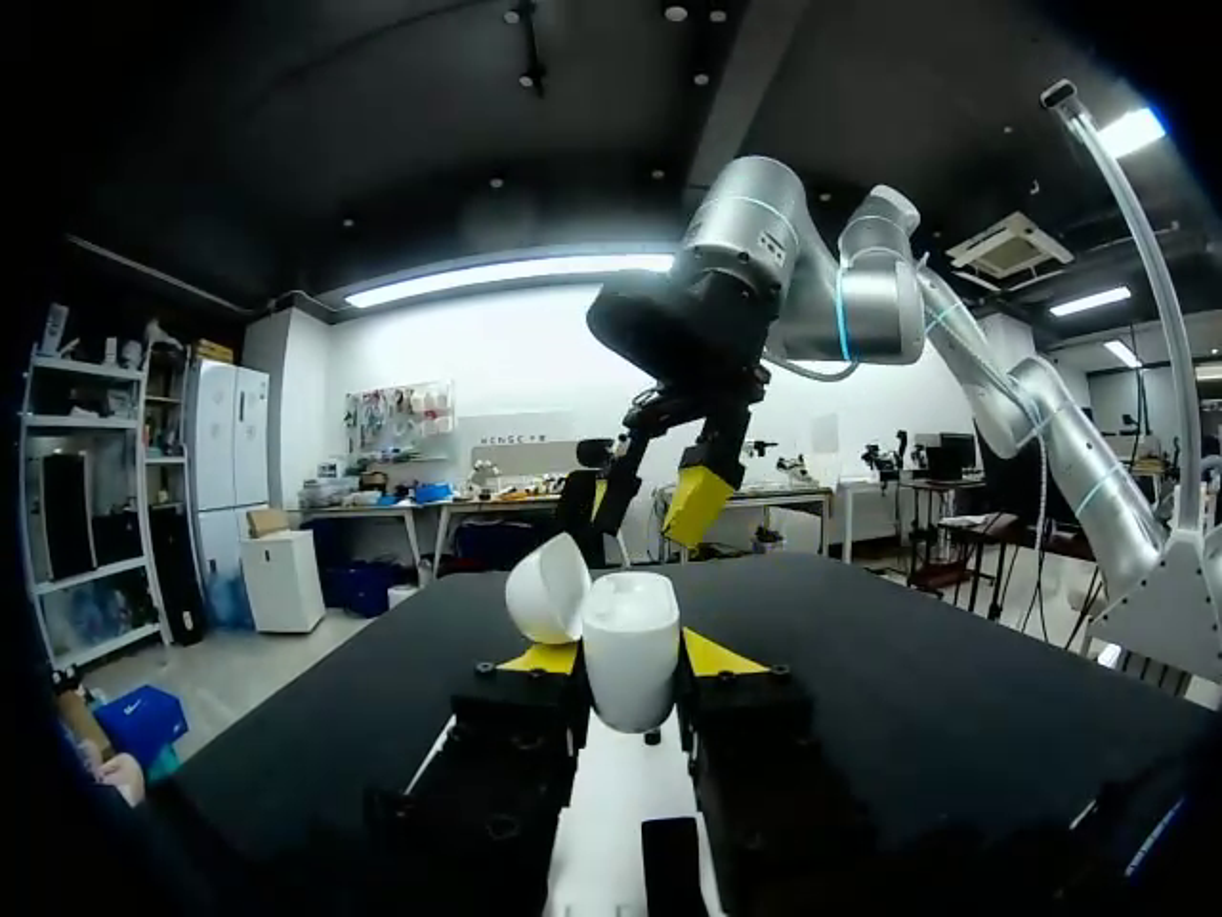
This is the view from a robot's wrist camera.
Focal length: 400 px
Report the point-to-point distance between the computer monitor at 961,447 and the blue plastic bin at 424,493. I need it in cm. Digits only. 469.6
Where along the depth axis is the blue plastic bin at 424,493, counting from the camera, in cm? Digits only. 259.0
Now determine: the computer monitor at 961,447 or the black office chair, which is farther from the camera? computer monitor
